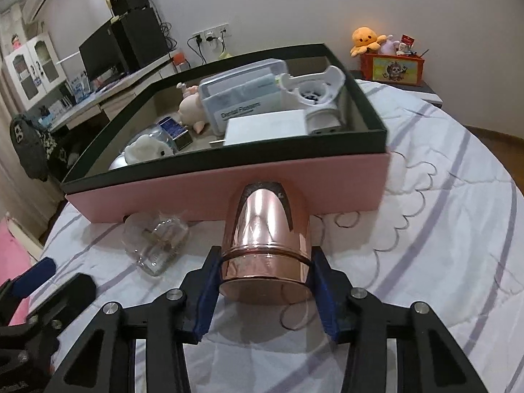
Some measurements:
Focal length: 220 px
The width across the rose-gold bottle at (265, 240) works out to 4.1 centimetres.
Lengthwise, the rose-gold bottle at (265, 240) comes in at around 6.4 centimetres.
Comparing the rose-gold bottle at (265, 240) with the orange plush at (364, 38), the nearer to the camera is the rose-gold bottle.
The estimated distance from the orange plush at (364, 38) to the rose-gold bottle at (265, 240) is 116.6 centimetres.
